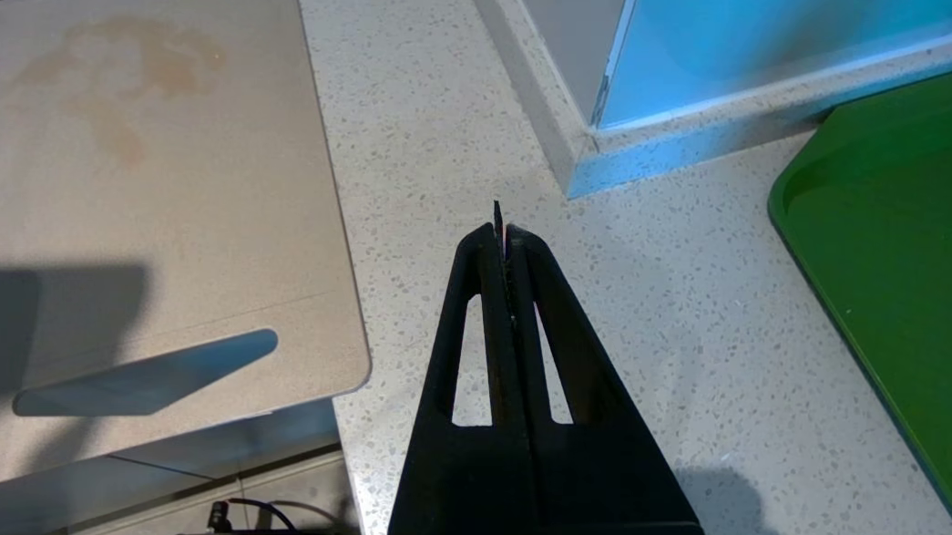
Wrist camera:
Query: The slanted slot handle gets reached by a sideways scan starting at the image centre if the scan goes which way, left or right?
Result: left
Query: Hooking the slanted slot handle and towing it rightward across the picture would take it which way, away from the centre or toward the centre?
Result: toward the centre
